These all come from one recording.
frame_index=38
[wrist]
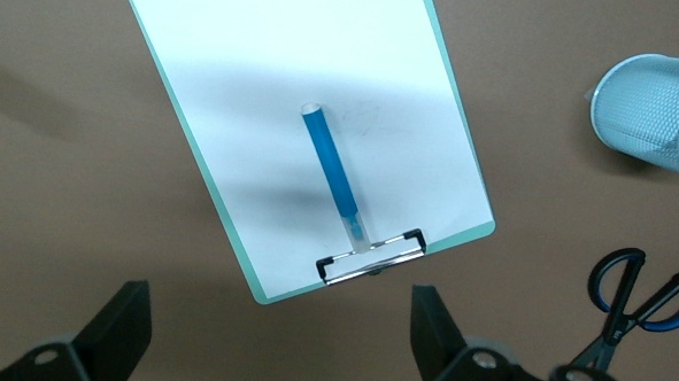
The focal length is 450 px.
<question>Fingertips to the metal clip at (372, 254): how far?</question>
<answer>~0.234 m</answer>
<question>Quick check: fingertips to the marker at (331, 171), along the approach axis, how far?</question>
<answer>~0.201 m</answer>
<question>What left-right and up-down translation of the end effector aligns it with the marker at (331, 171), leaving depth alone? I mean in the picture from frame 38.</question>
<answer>Right 0.027 m and up 0.006 m</answer>
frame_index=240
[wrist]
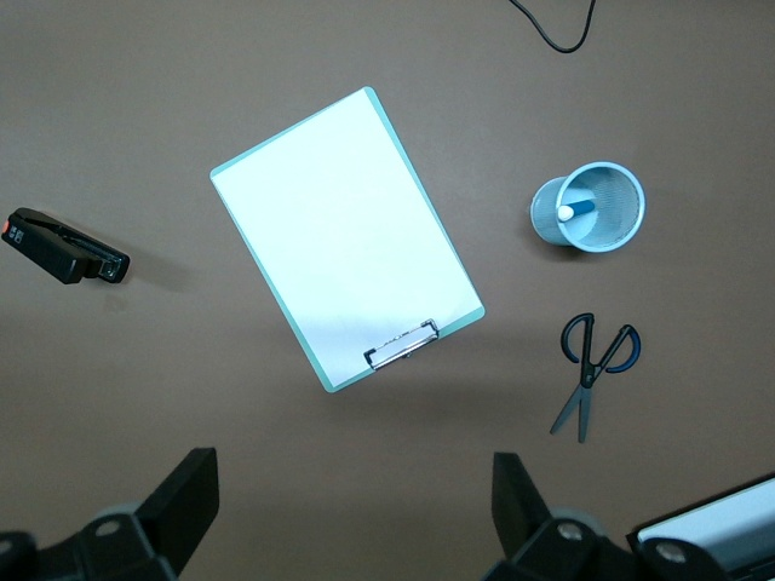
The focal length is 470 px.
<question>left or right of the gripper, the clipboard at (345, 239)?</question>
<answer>Left</answer>
